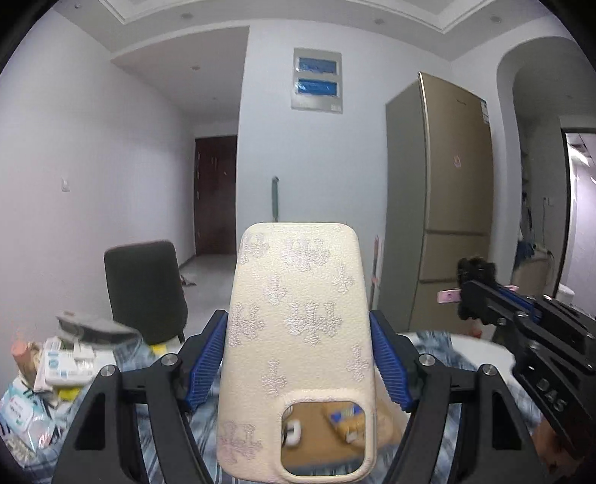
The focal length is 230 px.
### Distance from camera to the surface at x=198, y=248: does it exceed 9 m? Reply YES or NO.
NO.

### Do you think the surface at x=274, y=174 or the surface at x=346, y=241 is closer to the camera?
surface at x=346, y=241

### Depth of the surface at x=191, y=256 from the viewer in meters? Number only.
3.76

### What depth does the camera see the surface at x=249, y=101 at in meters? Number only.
1.24

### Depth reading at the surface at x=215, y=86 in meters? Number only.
2.22

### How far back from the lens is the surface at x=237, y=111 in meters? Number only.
3.19

